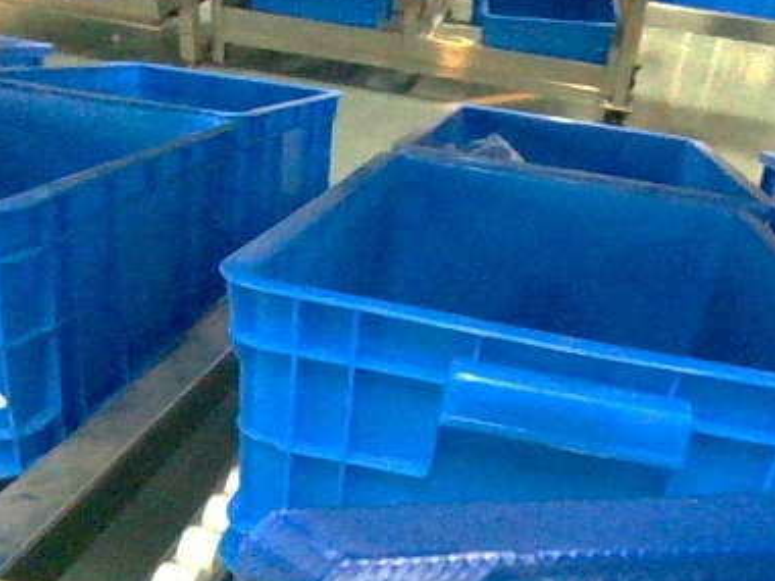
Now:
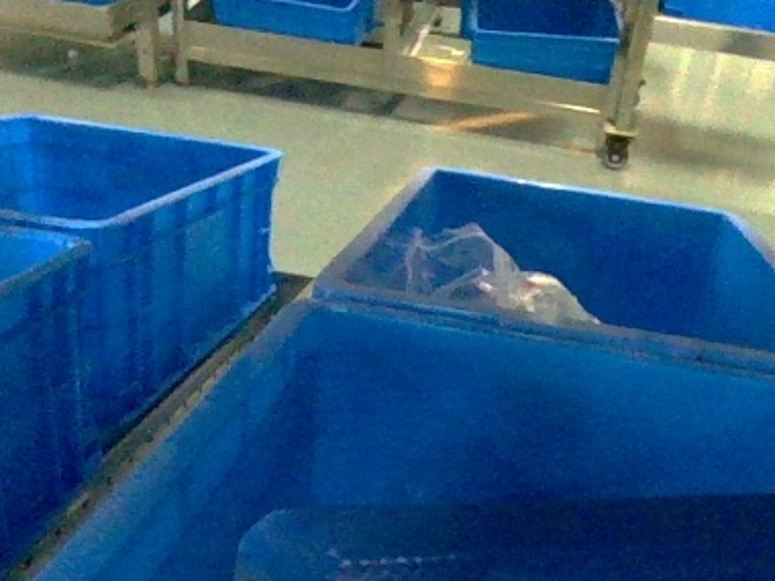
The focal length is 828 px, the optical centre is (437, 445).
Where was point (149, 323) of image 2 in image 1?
[258, 198]
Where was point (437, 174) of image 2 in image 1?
[464, 109]
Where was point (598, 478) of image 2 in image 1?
[584, 276]
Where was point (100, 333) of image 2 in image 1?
[233, 193]
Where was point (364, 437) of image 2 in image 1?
[425, 250]
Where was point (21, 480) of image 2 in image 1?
[195, 273]
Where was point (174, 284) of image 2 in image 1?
[272, 174]
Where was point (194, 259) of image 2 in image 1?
[284, 160]
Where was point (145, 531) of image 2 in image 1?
[334, 214]
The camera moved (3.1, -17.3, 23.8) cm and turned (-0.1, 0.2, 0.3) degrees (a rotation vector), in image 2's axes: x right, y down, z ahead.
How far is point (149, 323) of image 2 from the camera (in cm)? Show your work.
Same point in image 1: (258, 198)
Lens distortion: small
Without the rotation = (258, 198) rotated by (0.1, -0.2, -0.3) degrees = (254, 197)
Parallax in y = 197 - 323 = -126 px
Pixels from centre = 197 - 445 = -248 px
Depth = (focal length * move down - pixels from centre * move ahead) / parallax = (828 * (-17.3) - (-248) * 23.8) / (-126) = (-14324.4 - (-5902.4)) / (-126) = -8422 / (-126) = 66.8 cm
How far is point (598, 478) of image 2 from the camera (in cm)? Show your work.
Same point in image 1: (584, 276)
Lens distortion: small
Without the rotation = (584, 276) rotated by (0.1, -0.2, -0.3) degrees = (580, 274)
Parallax in y = 274 - 478 = -204 px
Pixels from centre = 274 - 445 = -171 px
Depth = (focal length * move down - pixels from centre * move ahead) / parallax = (828 * (-17.3) - (-171) * 23.8) / (-204) = (-14324.4 - (-4069.8)) / (-204) = -10254.6 / (-204) = 50.3 cm
